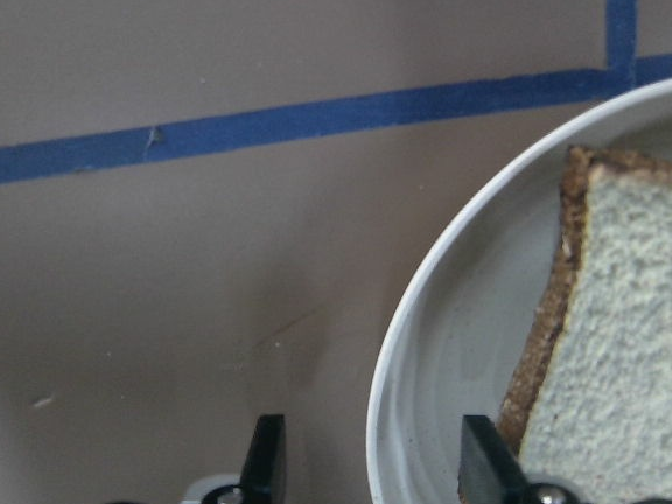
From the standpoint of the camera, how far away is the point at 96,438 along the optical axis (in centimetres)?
17.4

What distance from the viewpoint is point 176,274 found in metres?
0.164

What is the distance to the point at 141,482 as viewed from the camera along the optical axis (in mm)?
180

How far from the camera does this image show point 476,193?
168 mm

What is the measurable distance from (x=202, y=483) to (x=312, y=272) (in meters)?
0.079

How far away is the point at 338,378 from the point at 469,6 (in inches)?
4.72

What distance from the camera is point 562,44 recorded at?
0.160 m

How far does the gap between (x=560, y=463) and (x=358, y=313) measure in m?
0.072

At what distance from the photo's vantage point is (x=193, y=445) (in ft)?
0.586

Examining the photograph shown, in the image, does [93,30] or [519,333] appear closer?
[93,30]

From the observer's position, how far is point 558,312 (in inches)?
5.56

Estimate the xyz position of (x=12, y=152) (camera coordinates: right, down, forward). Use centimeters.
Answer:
(-9.0, -2.8, 15.0)

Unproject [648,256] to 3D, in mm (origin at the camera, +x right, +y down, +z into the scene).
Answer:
(77, 1, 134)

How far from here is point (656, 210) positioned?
0.129 metres

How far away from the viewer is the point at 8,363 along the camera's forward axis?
165 millimetres

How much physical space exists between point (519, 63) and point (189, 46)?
0.095 metres

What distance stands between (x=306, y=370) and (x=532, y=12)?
0.420 feet

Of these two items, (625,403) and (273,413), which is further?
(273,413)

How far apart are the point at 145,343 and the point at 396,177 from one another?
9.3 cm

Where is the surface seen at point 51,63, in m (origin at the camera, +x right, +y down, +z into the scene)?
(-0.077, -0.051, 0.145)
